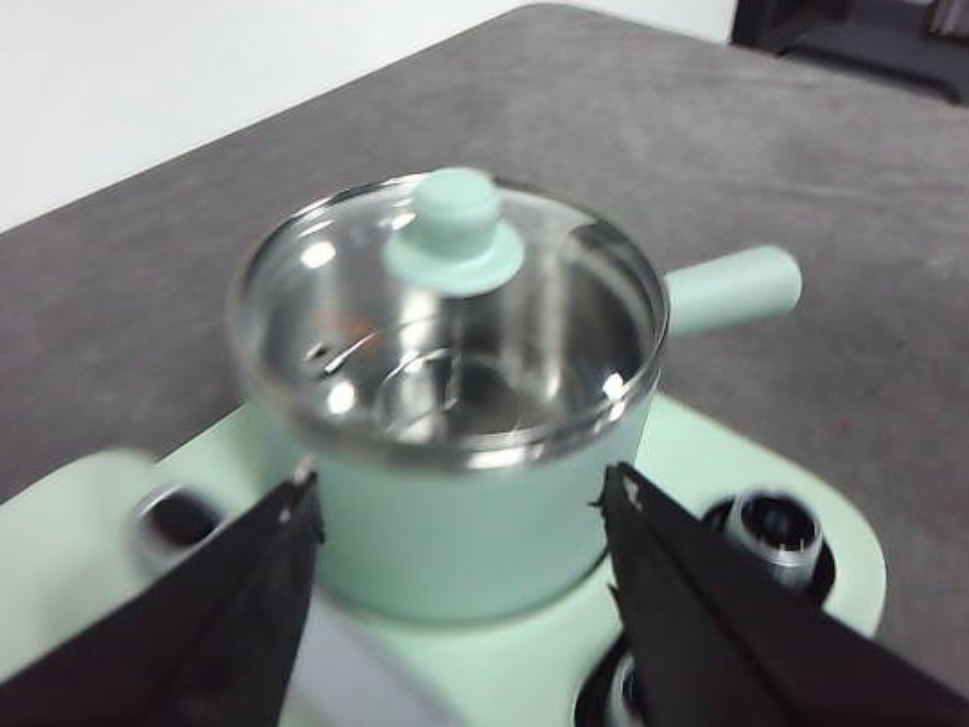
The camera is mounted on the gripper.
### Do you know how far the fingertips are from the steamer near (451, 458)?
Approximately 0.117 m.

